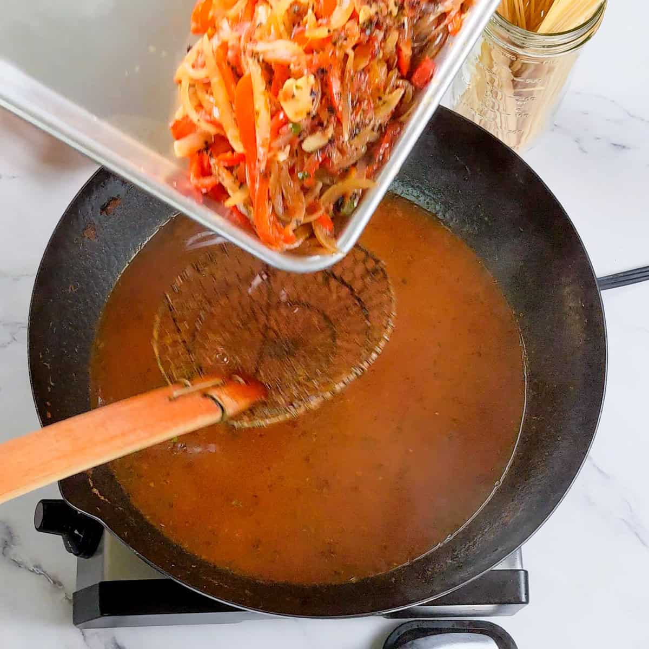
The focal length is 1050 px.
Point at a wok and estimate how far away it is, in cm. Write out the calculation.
Position in the image: (507, 253)
Edges: (32, 382), (604, 343)
Size in the image = sqrt((604 - 32)^2 + (382 - 343)^2) = 573 px
Physical size ≈ 35.6 cm
Distance = focal length * physical size / size in the image = 1050 * 35.6 / 573 = 65.2 cm
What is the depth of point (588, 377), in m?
0.632
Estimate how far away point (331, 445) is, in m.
0.643
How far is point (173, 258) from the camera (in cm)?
70.3
